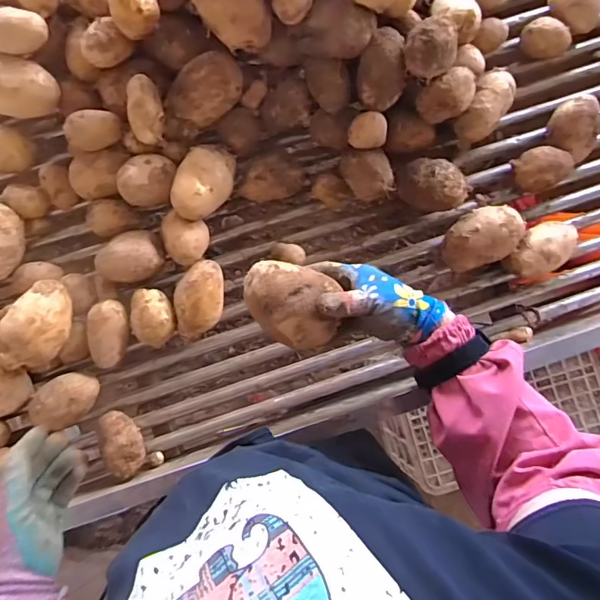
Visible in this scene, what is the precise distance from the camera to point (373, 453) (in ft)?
2.011

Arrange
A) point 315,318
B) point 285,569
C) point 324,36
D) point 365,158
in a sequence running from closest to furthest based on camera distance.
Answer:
point 285,569 < point 315,318 < point 324,36 < point 365,158

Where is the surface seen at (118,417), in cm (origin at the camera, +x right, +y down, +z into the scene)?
(-22.2, 14.3, 58.6)

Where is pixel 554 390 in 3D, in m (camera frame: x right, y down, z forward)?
(0.656, 0.232, 1.249)

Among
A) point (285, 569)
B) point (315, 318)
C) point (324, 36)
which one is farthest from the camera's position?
point (324, 36)

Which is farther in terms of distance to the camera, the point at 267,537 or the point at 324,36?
the point at 324,36

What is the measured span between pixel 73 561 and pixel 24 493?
83.1 centimetres

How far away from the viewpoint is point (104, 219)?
0.596 meters

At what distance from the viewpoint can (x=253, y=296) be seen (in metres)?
0.473

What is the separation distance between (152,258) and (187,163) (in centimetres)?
12.2

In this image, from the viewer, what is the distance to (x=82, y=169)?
0.592 m

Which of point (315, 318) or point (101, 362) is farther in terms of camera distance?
point (101, 362)

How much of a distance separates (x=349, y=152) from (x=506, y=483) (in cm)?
42.5

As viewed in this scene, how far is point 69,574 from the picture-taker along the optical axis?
1.092 m

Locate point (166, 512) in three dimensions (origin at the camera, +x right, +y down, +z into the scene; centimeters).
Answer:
(-12.2, 19.4, 43.8)

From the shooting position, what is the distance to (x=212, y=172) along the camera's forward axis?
0.587m

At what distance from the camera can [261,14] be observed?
0.539 metres

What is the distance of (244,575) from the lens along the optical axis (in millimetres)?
300

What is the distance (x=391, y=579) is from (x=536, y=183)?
549 mm

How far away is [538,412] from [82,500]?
50.3cm

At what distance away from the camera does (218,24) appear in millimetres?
539

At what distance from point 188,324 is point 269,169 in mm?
218

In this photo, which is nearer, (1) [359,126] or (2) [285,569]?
(2) [285,569]
